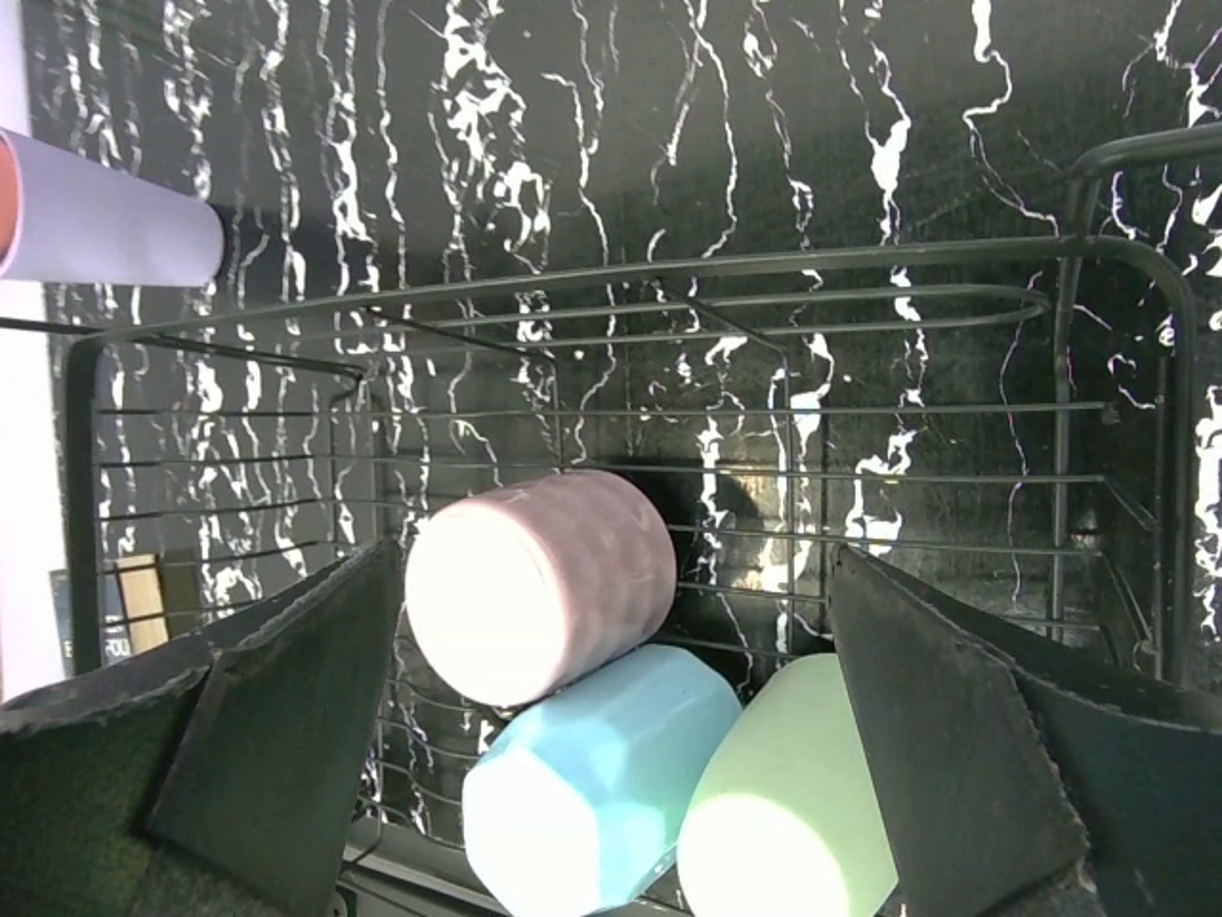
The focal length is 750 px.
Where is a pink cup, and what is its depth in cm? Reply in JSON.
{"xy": [541, 581], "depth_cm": 27.1}
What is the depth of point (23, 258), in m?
0.422
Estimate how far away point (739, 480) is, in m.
0.346
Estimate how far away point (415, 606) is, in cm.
30.3
